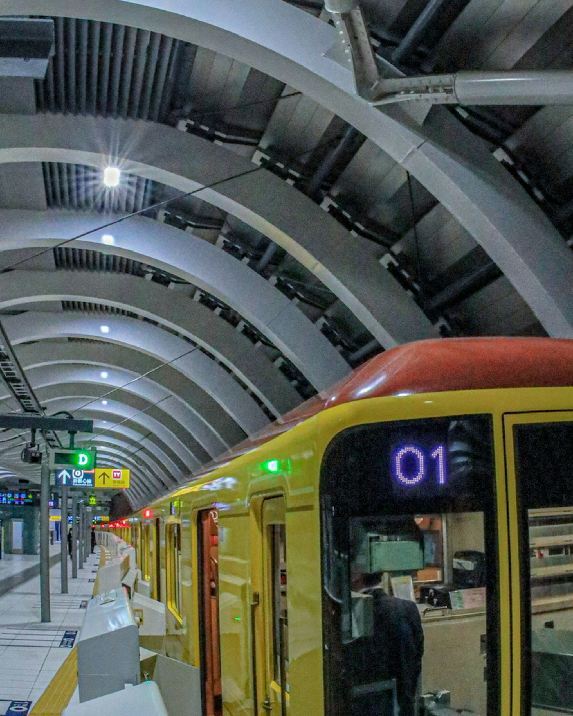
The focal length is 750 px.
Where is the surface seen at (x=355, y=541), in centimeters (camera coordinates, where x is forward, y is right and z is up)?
(274, 26, -68)

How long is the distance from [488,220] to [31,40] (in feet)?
20.3

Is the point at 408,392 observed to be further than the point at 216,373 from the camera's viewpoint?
No

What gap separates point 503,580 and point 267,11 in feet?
23.8

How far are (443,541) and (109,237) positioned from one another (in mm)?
12912

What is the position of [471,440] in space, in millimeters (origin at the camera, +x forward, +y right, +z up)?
(2800, 705, -313)

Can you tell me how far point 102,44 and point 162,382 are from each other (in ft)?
48.9

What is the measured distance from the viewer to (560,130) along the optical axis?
26.1ft

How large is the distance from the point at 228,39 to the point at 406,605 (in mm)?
7441

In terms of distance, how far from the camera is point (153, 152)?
11.4 m

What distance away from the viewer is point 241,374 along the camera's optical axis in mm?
17726

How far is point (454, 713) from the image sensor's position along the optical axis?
2.71m

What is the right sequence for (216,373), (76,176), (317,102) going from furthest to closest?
(216,373) > (76,176) > (317,102)

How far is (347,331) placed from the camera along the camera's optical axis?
47.5 ft

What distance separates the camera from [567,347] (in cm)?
306

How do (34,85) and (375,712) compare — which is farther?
(34,85)

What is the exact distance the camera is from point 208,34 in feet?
28.0

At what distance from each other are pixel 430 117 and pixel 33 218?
8.99m

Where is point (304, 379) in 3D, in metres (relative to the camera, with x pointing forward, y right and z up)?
(17.46, 0.45, -0.52)

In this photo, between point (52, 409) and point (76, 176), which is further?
point (52, 409)

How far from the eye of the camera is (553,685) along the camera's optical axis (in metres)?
2.81

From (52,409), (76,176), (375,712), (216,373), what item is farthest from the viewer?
(52,409)

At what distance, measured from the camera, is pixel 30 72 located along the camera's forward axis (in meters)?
2.74
